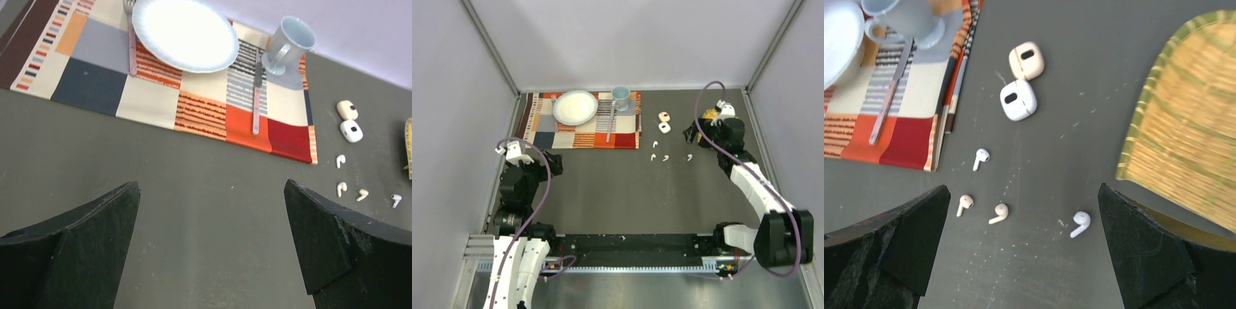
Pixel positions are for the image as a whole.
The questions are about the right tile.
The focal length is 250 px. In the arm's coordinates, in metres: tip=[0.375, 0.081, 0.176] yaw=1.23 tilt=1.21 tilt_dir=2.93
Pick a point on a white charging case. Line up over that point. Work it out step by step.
White charging case: pixel (1018, 100)
Where the gripper would land: (1069, 214)
Error right in the picture ~ -0.056 m
Error up in the picture ~ 0.143 m
Picture right, in the arm's axes = (cos(yaw), sin(yaw)) = (cos(1.23), sin(1.23)) = (0.334, 0.942)
Picture up, in the arm's axes = (-sin(yaw), cos(yaw)) = (-0.942, 0.334)
Move = error right * picture right + error up * picture up = -0.056 * (0.334, 0.942) + 0.143 * (-0.942, 0.334) = (-0.153, -0.005) m
New position = tip + move = (0.375, 0.081) + (-0.153, -0.005) = (0.222, 0.076) m
Distance to move = sqrt((-0.153)**2 + (-0.005)**2) = 0.153 m
Lined up before moving (within 0.02 m)? 0.153 >= 0.02, so no
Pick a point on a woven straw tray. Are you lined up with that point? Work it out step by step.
Woven straw tray: pixel (1187, 122)
Where the gripper would land: (1069, 214)
Error right in the picture ~ 0.134 m
Error up in the picture ~ 0.090 m
Picture right, in the arm's axes = (cos(yaw), sin(yaw)) = (cos(1.23), sin(1.23)) = (0.334, 0.942)
Picture up, in the arm's axes = (-sin(yaw), cos(yaw)) = (-0.942, 0.334)
Move = error right * picture right + error up * picture up = 0.134 * (0.334, 0.942) + 0.090 * (-0.942, 0.334) = (-0.040, 0.156) m
New position = tip + move = (0.375, 0.081) + (-0.040, 0.156) = (0.335, 0.237) m
Distance to move = sqrt((-0.040)**2 + 0.156**2) = 0.161 m
Lined up (within 0.02 m)? 0.161 >= 0.02, so no
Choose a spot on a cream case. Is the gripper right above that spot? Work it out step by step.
Cream case: pixel (1026, 60)
Where the gripper would land: (1069, 214)
Error right in the picture ~ -0.044 m
Error up in the picture ~ 0.199 m
Picture right, in the arm's axes = (cos(yaw), sin(yaw)) = (cos(1.23), sin(1.23)) = (0.334, 0.942)
Picture up, in the arm's axes = (-sin(yaw), cos(yaw)) = (-0.942, 0.334)
Move = error right * picture right + error up * picture up = -0.044 * (0.334, 0.942) + 0.199 * (-0.942, 0.334) = (-0.202, 0.025) m
New position = tip + move = (0.375, 0.081) + (-0.202, 0.025) = (0.173, 0.106) m
Distance to move = sqrt((-0.202)**2 + 0.025**2) = 0.204 m
Lined up (within 0.02 m)? 0.204 >= 0.02, so no
